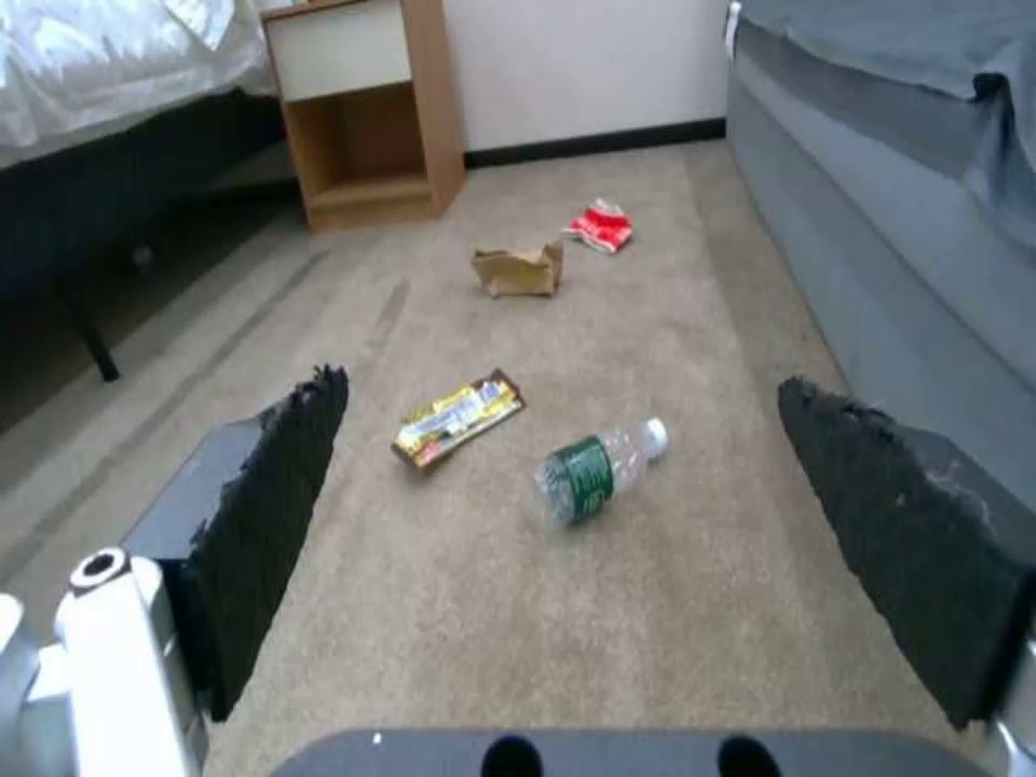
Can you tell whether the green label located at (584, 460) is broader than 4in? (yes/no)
no
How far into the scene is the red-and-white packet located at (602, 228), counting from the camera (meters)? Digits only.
1.170
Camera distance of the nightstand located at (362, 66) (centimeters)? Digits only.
134.6
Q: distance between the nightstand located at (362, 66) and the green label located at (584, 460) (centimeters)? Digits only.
113.8
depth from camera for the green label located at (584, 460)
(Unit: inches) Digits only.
22.5
